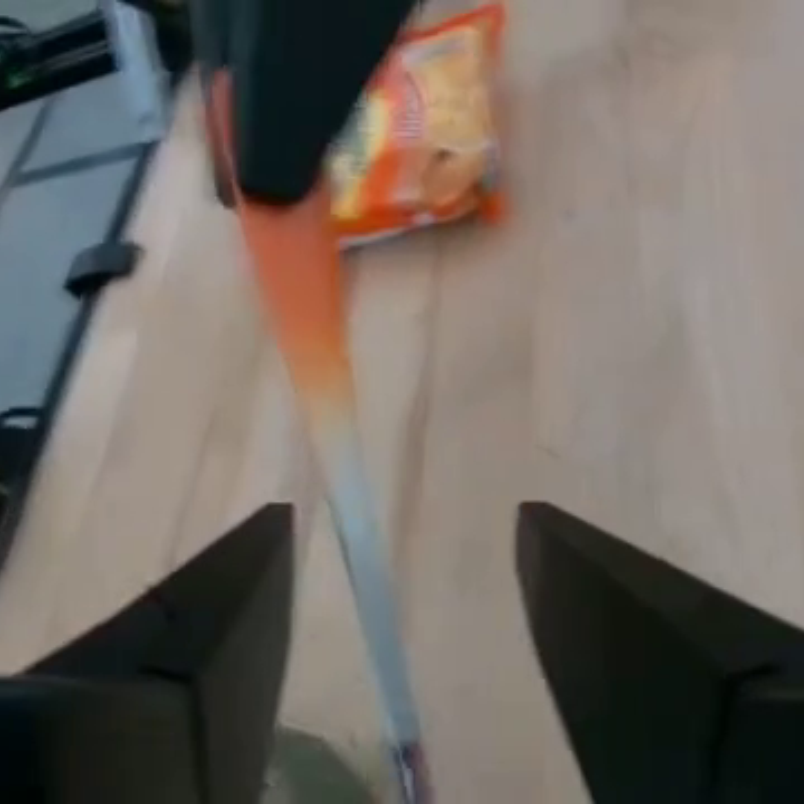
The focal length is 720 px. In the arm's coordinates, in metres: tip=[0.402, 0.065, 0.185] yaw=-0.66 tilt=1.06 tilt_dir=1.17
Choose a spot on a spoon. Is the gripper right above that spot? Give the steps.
Spoon: at (320, 380)
Where the gripper would land: (584, 753)
Offset right in the picture ≈ -0.007 m
Offset up in the picture ≈ 0.019 m
Picture right, in the arm's axes = (cos(yaw), sin(yaw)) = (cos(-0.66), sin(-0.66)) = (0.790, -0.613)
Picture up, in the arm's axes = (-sin(yaw), cos(yaw)) = (0.613, 0.790)
Move = offset right · picture right + offset up · picture up = -0.007 · (0.790, -0.613) + 0.019 · (0.613, 0.790) = (0.006, 0.019) m
New position = tip + move = (0.402, 0.065) + (0.006, 0.019) = (0.408, 0.084) m
Distance to move = √(0.006² + 0.019²) = 0.01992 m
Lined up (within 0.02 m)? 0.01992 < 0.02, so yes
